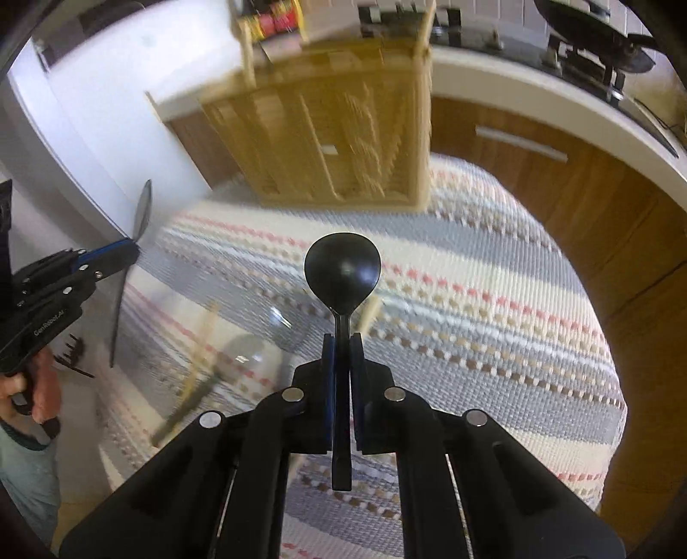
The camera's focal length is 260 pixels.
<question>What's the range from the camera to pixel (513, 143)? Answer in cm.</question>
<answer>Around 27.4 cm.</answer>
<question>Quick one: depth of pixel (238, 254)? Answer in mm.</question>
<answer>263 mm from the camera.</answer>
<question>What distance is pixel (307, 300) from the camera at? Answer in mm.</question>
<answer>The camera is 221 mm from pixel (307, 300).</answer>
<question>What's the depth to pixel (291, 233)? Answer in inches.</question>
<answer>I'd say 10.2 in.</answer>
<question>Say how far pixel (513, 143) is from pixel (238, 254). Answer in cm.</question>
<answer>approx 38.2 cm</answer>
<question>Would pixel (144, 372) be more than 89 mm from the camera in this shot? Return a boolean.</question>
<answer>True</answer>
